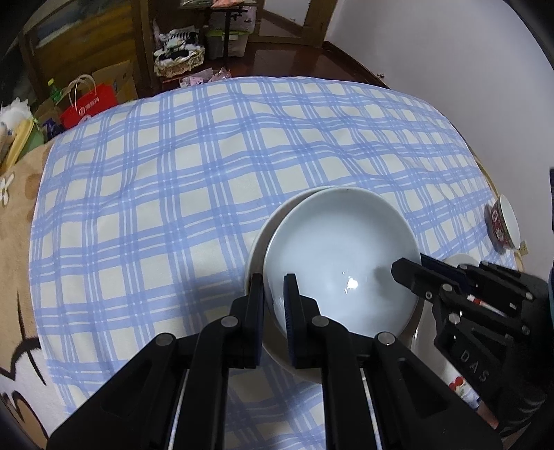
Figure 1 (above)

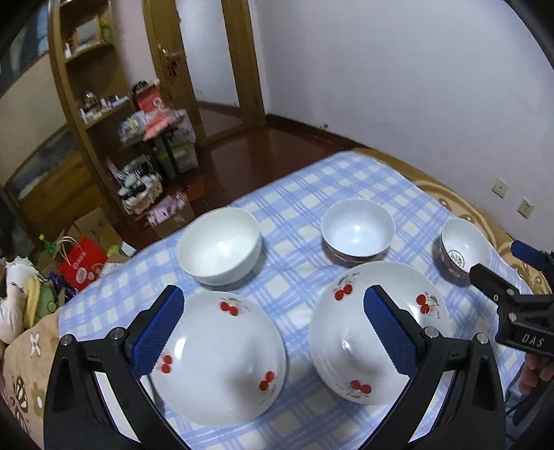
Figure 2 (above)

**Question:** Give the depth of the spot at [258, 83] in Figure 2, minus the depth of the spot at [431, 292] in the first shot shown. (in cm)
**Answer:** 160.2 centimeters

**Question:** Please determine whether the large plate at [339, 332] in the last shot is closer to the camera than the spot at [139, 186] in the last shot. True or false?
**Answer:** true

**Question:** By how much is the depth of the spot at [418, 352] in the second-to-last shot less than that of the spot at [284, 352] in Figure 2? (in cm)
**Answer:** 8.3 centimeters

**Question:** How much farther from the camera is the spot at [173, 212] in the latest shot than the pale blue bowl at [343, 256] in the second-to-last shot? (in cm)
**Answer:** 84.7 centimeters

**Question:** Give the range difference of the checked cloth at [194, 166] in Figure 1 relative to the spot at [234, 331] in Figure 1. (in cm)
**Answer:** 13.4 centimeters

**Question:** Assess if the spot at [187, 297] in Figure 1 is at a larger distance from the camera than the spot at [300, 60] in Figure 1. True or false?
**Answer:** false

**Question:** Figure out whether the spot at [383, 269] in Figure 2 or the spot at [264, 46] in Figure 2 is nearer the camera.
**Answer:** the spot at [383, 269] in Figure 2

